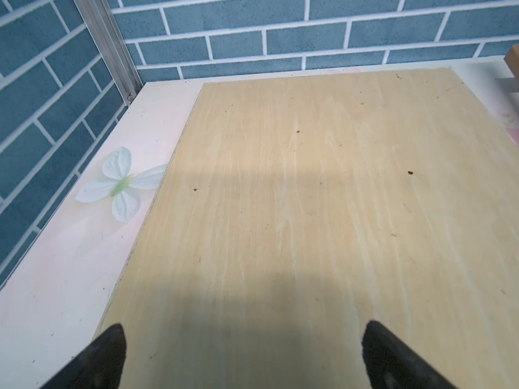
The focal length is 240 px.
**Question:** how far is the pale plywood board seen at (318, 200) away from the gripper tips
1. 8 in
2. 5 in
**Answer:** 2. 5 in

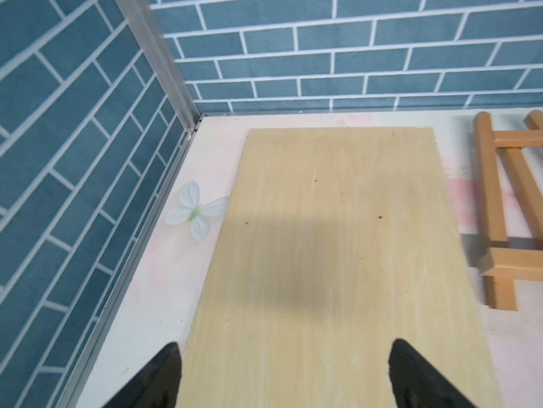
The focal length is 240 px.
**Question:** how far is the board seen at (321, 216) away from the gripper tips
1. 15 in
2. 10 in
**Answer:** 2. 10 in

